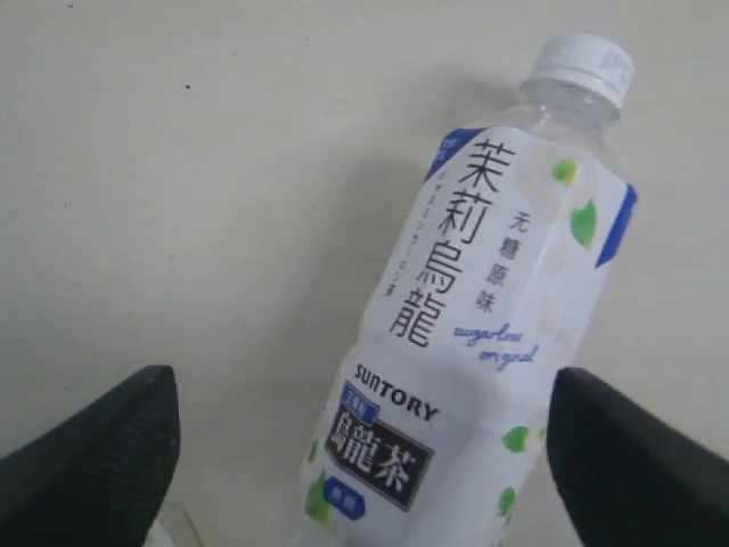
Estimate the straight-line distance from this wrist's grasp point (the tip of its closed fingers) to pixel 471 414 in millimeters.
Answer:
38

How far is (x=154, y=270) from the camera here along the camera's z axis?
10.67 inches

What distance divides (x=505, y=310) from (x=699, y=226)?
10.1 centimetres

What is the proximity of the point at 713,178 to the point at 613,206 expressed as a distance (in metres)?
0.07

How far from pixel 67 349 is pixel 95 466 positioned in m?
0.22

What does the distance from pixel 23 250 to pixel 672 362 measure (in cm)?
30.7

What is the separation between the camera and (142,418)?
101mm

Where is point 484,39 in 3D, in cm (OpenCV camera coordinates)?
(5.1, -8.9, 23.7)

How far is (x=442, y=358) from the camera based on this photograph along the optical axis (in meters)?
0.14

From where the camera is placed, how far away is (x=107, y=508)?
0.09 m

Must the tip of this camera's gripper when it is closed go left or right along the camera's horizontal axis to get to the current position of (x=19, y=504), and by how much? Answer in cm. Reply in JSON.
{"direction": "left", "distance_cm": 4.1}

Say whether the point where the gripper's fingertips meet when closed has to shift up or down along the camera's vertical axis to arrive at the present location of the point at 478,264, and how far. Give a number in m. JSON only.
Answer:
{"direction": "up", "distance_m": 0.028}

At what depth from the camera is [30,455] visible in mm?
81

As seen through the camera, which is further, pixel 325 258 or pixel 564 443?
pixel 325 258

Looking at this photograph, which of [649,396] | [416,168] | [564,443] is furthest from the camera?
[416,168]

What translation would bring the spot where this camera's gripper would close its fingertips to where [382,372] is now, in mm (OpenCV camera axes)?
(6, 1, 32)

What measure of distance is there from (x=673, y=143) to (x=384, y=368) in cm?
14.0

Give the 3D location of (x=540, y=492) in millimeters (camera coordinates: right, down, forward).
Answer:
(63, 85, 200)

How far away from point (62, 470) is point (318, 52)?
0.731 ft

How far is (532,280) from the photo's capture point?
0.15 m

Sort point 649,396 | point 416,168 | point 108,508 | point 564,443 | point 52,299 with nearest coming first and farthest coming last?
1. point 108,508
2. point 564,443
3. point 649,396
4. point 416,168
5. point 52,299

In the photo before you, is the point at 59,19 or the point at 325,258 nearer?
the point at 325,258

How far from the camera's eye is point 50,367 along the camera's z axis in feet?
0.91

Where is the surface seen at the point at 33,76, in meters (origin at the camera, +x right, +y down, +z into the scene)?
(-0.186, -0.099, 0.320)

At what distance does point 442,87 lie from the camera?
0.783 feet

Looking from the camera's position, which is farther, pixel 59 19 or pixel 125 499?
pixel 59 19

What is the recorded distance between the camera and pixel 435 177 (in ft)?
0.55
